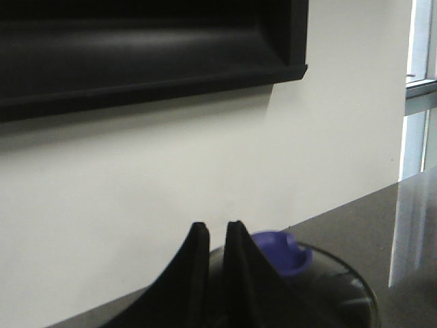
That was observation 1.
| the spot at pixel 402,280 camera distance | 51.5 centimeters |
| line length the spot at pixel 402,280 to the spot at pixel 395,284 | 1.6 centimeters |
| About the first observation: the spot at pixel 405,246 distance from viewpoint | 59.3 centimeters |
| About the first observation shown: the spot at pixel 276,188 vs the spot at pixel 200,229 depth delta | 53.4 centimeters |
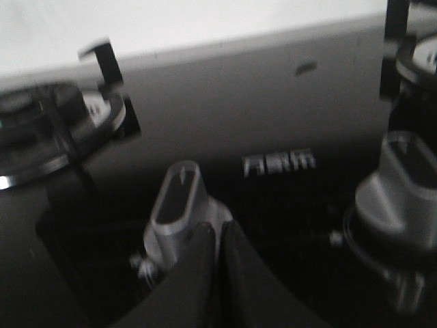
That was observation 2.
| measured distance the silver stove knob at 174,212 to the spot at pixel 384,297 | 9.0 centimeters |
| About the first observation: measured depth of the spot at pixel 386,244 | 60.1 centimeters |
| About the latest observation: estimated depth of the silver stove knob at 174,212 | 13.9 centimeters |
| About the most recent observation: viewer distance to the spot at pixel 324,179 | 20.1 centimeters |
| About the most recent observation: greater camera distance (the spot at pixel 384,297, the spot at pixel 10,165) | the spot at pixel 10,165 |
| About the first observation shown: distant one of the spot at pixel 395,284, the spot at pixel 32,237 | the spot at pixel 395,284 |
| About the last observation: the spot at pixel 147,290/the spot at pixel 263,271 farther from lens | the spot at pixel 147,290 |
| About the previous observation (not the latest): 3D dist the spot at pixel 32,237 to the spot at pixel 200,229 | 40.4 centimeters |
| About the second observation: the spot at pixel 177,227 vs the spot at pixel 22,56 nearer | the spot at pixel 177,227 |
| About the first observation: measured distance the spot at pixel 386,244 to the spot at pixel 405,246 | 3.0 centimeters |
